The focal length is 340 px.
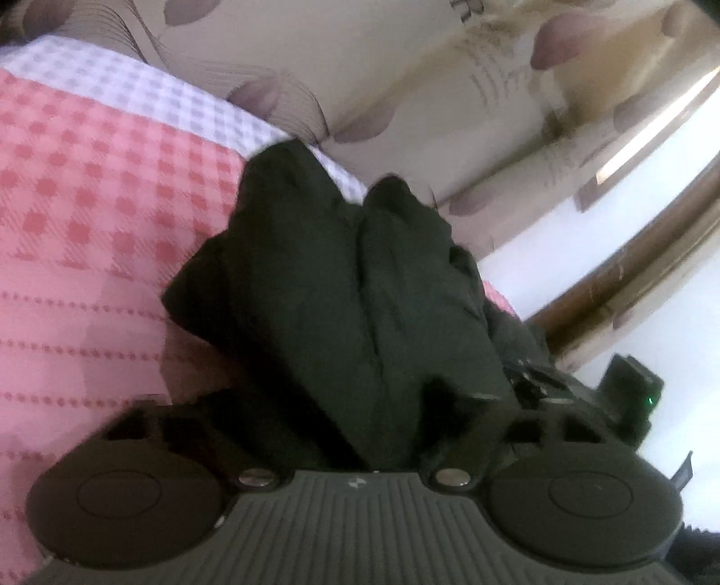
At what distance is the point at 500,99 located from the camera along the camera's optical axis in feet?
1.177

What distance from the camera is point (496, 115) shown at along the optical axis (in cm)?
38.8

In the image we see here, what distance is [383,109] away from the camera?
359 millimetres

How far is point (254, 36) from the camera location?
0.857 ft

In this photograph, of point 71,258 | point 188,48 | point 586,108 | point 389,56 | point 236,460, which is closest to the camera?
point 236,460

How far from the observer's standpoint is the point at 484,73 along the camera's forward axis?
311mm

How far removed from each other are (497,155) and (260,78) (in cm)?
37.1

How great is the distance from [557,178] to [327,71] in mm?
431

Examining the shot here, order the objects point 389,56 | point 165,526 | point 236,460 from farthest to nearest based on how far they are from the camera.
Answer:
point 389,56
point 236,460
point 165,526

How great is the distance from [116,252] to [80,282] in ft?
0.088

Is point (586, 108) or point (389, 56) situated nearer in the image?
point (389, 56)

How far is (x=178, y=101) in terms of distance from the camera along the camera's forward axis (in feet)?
0.786

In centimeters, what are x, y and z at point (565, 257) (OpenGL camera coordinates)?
(62.0, 12.6, -84.2)

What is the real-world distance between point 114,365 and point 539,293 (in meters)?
1.138

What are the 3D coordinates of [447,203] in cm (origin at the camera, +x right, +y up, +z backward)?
(15.9, 16.7, -54.6)

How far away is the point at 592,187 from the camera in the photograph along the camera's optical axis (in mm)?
616

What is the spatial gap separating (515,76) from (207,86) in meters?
0.369

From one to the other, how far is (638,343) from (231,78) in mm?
2129

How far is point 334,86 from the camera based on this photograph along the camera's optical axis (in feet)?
1.106

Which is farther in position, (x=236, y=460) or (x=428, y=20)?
(x=428, y=20)

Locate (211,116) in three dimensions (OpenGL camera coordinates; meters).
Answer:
(-0.139, 0.176, -0.266)

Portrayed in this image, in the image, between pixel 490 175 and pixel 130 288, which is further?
pixel 490 175

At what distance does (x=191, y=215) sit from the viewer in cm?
18.1
